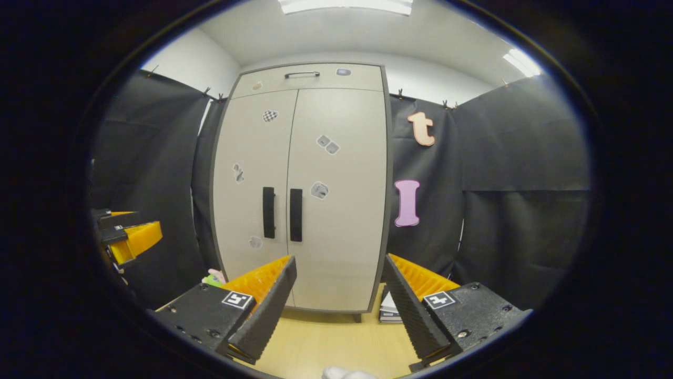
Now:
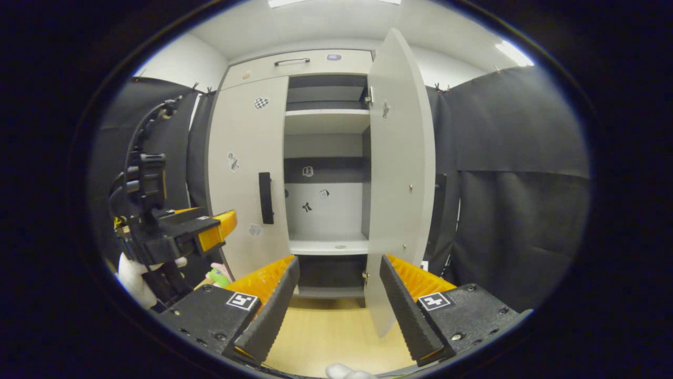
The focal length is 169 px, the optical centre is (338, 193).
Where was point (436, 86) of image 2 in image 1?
[444, 103]
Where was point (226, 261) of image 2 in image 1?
[224, 268]
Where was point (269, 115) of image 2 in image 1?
[277, 129]
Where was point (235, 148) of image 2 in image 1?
[242, 160]
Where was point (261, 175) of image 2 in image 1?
[265, 189]
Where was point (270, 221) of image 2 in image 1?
[271, 235]
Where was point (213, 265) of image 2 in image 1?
[210, 271]
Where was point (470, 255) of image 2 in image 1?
[471, 274]
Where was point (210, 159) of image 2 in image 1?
[216, 168]
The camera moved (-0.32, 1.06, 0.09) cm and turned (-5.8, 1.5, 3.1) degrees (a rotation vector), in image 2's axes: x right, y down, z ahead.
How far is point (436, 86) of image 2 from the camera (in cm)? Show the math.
Match in image 1: (444, 103)
Lens distortion: too large to triangulate
Estimated depth ≈ 89.3 cm
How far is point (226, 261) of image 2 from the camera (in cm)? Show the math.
Match in image 1: (224, 268)
Lens distortion: too large to triangulate
Estimated depth ≈ 46.4 cm
